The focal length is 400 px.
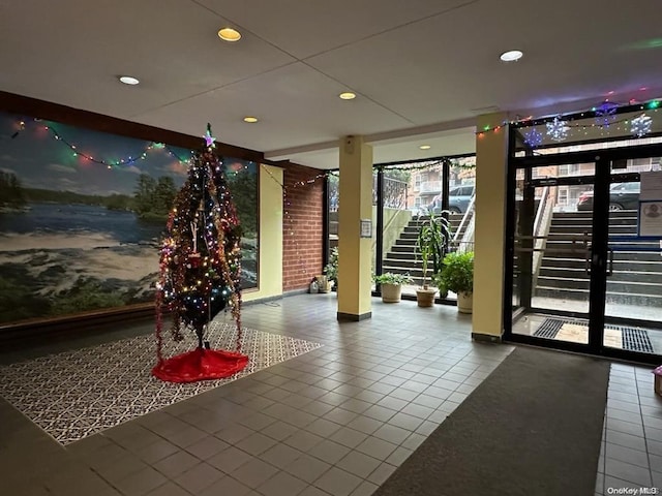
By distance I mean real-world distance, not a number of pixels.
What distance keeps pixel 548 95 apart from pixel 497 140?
699 millimetres

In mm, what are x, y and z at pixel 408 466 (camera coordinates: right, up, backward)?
(414, -1176, -2166)

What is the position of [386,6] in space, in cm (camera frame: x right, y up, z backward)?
(33, 144, -240)

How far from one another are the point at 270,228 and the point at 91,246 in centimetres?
292

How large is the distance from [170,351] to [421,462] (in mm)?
2817

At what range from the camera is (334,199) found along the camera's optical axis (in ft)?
27.7

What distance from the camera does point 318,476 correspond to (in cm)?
207

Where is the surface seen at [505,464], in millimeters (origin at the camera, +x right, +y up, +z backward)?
(951, -1183, -2199)

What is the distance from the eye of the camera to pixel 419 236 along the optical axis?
7.02 m

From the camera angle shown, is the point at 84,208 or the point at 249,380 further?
the point at 84,208

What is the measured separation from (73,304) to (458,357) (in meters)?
4.35

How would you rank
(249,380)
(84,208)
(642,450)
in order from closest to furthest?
(642,450)
(249,380)
(84,208)

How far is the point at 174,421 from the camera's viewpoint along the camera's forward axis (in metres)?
2.66

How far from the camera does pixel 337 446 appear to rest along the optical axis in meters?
2.36

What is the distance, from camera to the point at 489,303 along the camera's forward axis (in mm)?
4547

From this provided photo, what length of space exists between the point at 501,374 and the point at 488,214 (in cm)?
181

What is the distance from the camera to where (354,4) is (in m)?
2.38

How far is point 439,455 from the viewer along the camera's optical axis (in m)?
2.28

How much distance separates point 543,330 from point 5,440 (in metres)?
4.82

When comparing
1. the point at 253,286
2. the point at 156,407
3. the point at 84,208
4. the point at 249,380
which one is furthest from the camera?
the point at 253,286

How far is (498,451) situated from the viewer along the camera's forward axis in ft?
7.67

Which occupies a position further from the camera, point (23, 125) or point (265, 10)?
point (23, 125)

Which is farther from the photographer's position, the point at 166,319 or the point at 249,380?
the point at 166,319
